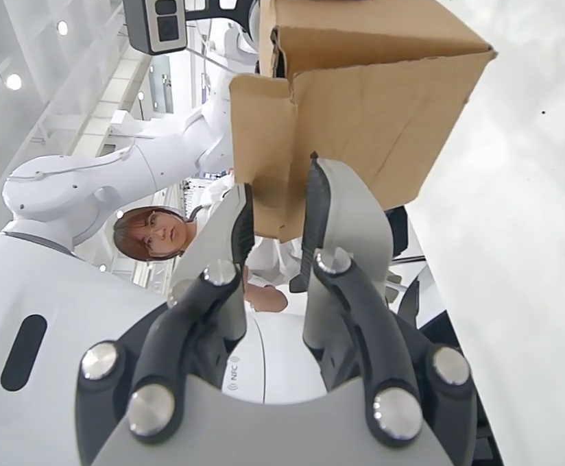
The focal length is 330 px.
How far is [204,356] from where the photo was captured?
7.7 cm

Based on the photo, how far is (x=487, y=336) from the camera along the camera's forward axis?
0.324 m

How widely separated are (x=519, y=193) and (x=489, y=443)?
0.620 metres

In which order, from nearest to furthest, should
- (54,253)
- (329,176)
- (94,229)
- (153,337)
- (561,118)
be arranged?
1. (153,337)
2. (329,176)
3. (561,118)
4. (54,253)
5. (94,229)

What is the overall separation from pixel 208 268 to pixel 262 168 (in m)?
0.049

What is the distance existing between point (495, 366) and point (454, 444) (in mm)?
318

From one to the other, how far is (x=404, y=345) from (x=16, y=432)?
0.379 meters

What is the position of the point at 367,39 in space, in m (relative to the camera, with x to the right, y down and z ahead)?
(0.030, -0.069, 0.107)

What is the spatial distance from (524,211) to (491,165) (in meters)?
0.058

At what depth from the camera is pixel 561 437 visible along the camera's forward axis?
246 mm

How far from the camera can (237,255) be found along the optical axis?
0.325 ft

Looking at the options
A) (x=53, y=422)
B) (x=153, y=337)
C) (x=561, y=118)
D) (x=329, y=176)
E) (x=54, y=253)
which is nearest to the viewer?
(x=153, y=337)

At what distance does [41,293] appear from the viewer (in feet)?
1.143

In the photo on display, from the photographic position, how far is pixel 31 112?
4.334 m

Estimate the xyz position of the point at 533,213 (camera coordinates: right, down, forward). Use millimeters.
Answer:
(210, -15, 263)

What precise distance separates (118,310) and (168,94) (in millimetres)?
6138

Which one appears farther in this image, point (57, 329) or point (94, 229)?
point (94, 229)

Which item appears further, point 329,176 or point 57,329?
point 57,329

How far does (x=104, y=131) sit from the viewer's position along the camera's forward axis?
5.184 meters

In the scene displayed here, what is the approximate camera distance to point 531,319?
0.271 meters

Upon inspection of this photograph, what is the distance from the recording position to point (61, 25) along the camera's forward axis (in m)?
4.386

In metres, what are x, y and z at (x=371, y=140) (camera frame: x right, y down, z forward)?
(0.036, -0.037, 0.130)

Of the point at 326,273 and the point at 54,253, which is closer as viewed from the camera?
the point at 326,273
